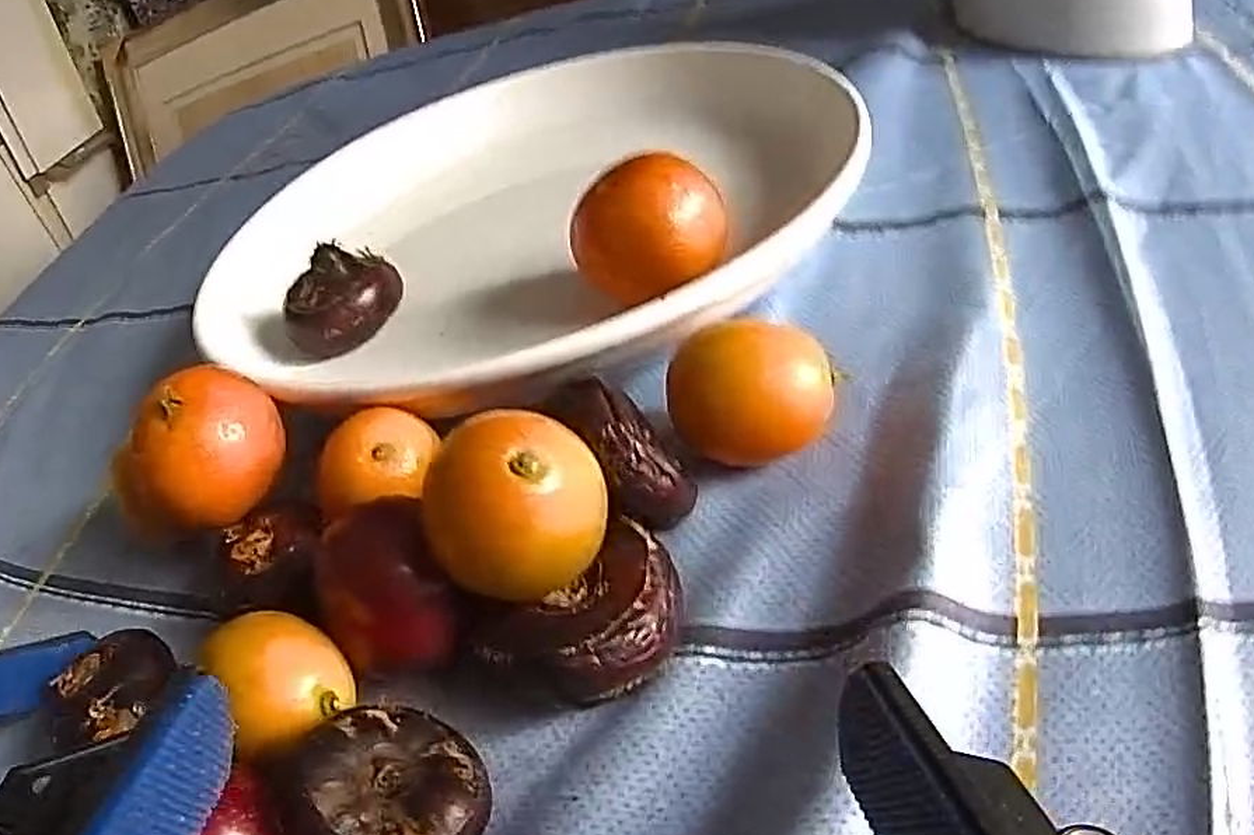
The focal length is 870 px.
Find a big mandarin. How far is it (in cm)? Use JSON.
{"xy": [513, 489], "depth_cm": 15.6}
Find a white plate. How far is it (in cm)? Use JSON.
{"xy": [465, 192], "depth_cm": 37.8}
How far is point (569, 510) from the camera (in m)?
0.159
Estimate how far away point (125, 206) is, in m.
0.605
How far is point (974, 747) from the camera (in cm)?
13.7
